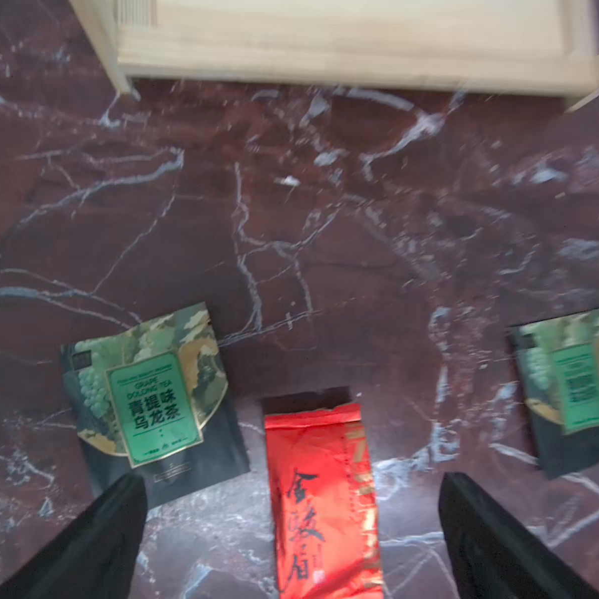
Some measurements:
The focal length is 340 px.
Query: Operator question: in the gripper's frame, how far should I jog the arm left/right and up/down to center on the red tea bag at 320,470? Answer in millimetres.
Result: 15 right, 67 down
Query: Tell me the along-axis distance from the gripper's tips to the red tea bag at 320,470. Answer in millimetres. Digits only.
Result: 56
